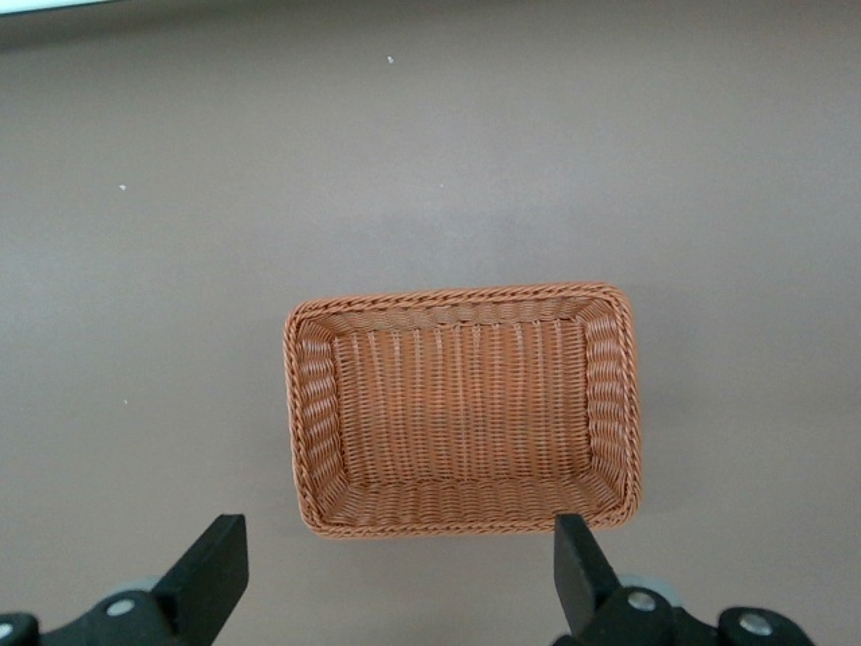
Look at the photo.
How far does the brown basket at (458, 302) sit to either side of the jaws?
Answer:
right 0.033 meters
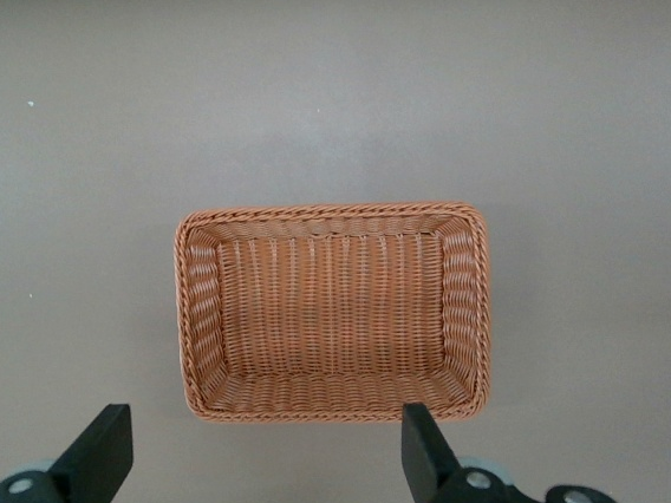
How far does the brown basket at (327, 210) sit to either side of the jaws?
Answer:
right 0.044 meters
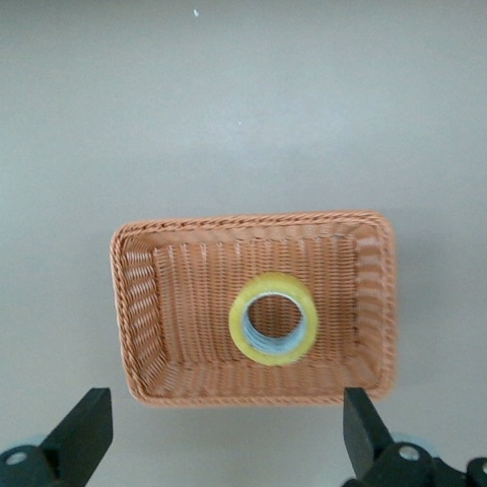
How far does the basket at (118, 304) sit to either side of the jaws?
Answer:
left 0.160 meters
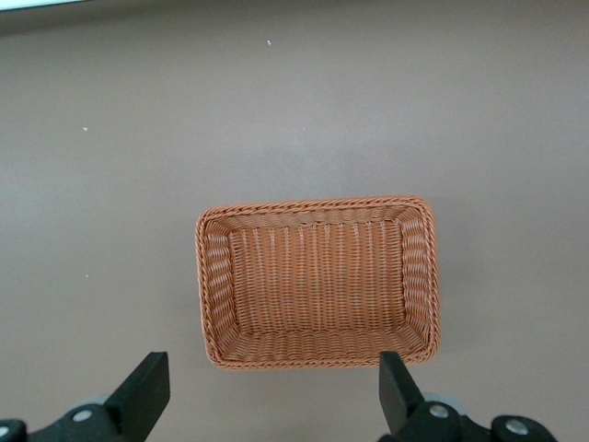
How far does the brown basket at (318, 204) sit to either side of the jaws?
Answer:
right 0.041 meters
